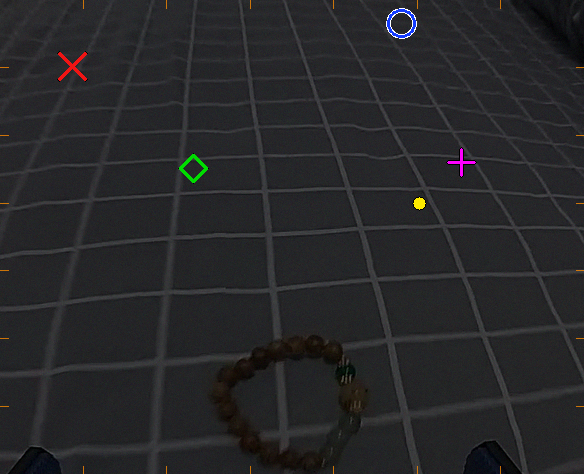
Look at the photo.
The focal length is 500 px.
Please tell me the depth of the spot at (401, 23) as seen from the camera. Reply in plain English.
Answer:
From where the picture was taken, the spot at (401, 23) is about 52.2 cm away.
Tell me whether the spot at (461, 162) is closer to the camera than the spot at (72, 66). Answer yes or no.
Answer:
Yes
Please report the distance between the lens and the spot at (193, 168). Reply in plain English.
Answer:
Relative to the camera, the spot at (193, 168) sits at a depth of 29.8 cm.
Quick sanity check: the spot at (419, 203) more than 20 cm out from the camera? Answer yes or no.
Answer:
Yes
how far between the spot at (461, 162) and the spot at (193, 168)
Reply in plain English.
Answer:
The real-world distance between the spot at (461, 162) and the spot at (193, 168) is approximately 17.9 cm.
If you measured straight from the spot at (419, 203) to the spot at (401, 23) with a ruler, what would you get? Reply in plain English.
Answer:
A straight line from the spot at (419, 203) to the spot at (401, 23) would be 32.4 cm long.
